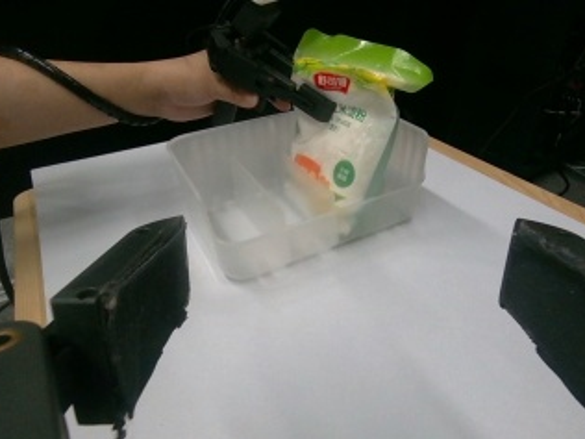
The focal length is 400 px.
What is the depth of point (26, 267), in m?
0.390
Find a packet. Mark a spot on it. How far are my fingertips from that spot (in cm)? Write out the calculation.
Where the fingertips would meet: at (336, 253), depth ≈ 11.2 cm
Packet: at (352, 69), depth ≈ 35.2 cm
Forward = object depth - fingertip depth = 35.2 - 11.2 = 24.0 cm
Right of the fingertips ≈ 3.4 cm
Down from the fingertips ≈ -14.3 cm
Straight-line distance = sqrt(forward^2 + right^2 + down^2) = sqrt(24.0^2 + 3.4^2 + (-14.3)^2) = 28.1 cm
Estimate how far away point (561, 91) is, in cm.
163.2
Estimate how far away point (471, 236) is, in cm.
40.8
